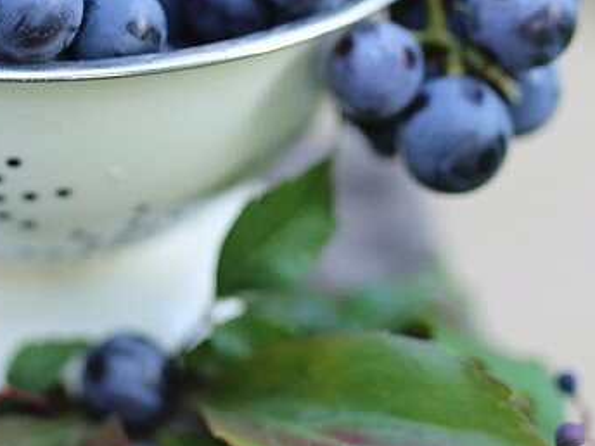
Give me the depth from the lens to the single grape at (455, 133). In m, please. 0.397 meters.
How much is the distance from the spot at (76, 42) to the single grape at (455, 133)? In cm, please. 6.4 centimeters.
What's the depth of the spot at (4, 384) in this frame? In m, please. 0.428 meters.
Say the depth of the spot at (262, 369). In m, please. 0.420 meters.
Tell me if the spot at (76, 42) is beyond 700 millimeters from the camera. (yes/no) No.
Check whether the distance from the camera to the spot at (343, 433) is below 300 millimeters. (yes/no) No.
